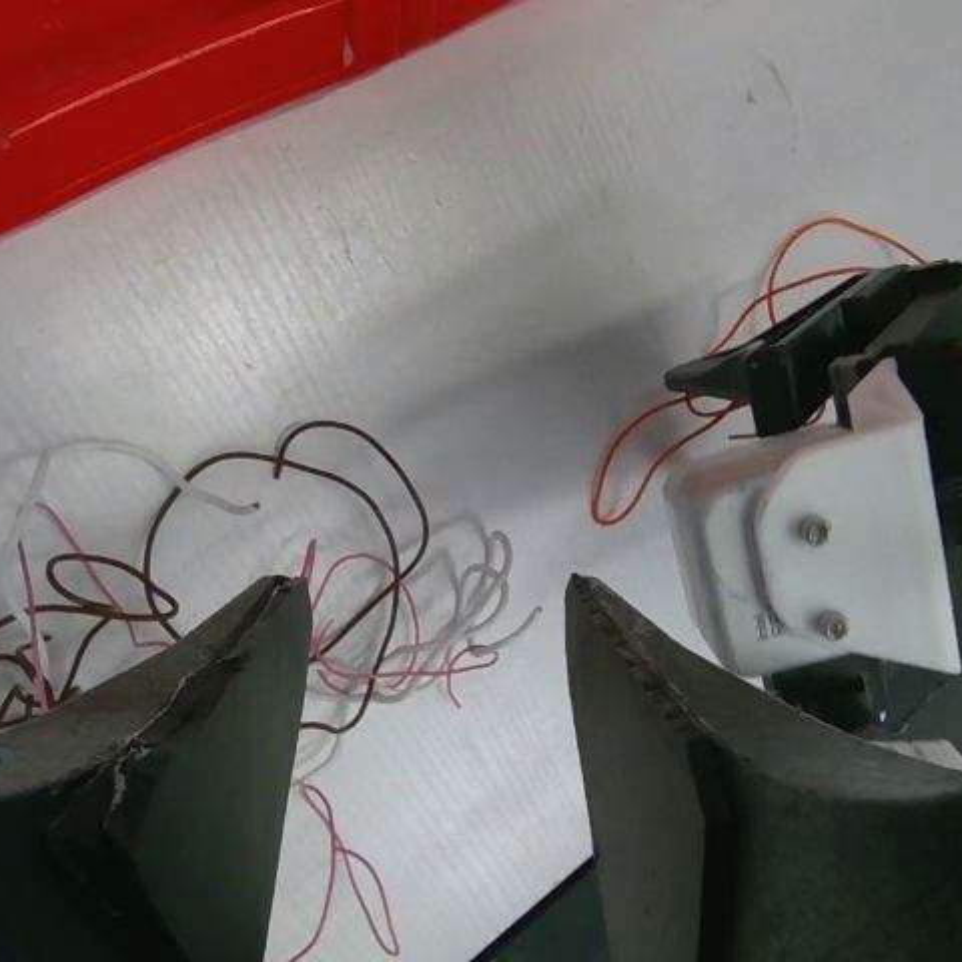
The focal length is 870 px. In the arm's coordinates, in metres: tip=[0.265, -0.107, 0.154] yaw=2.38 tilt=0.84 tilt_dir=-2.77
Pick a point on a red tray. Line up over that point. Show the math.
Red tray: pixel (59, 89)
Where the gripper would land: (255, 495)
Error right in the picture ≈ -0.053 m
Error up in the picture ≈ 0.102 m
Picture right, in the arm's axes = (cos(yaw), sin(yaw)) = (cos(2.38), sin(2.38)) = (-0.724, 0.690)
Picture up, in the arm's axes = (-sin(yaw), cos(yaw)) = (-0.690, -0.724)
Move = error right × picture right + error up × picture up = -0.053 × (-0.724, 0.690) + 0.102 × (-0.690, -0.724) = (-0.032, -0.110) m
Goal = tip + move = (0.265, -0.107) + (-0.032, -0.110) = (0.233, -0.217) m
Length of the move = √((-0.032)² + (-0.110)²) = 0.115 m
Lined up before moving (within 0.02 m)? 0.115 ≥ 0.02, so no
